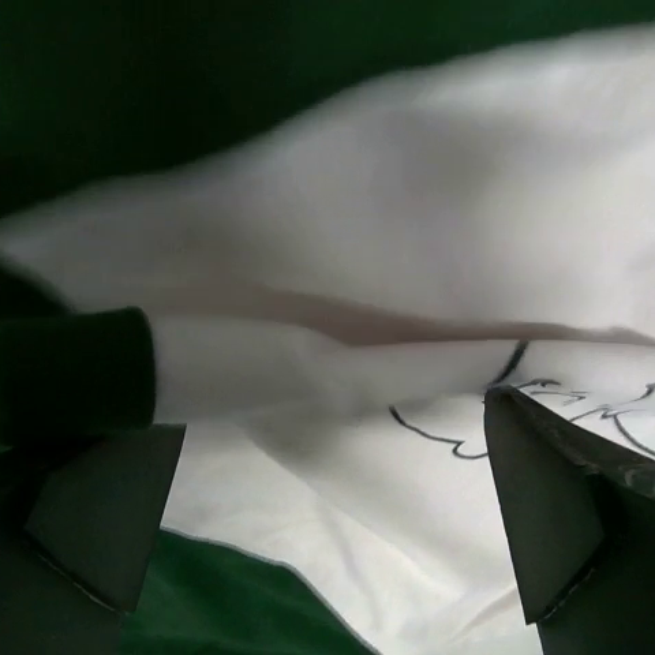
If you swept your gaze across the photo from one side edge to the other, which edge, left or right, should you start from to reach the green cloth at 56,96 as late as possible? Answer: right
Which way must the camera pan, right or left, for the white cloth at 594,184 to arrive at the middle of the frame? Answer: right
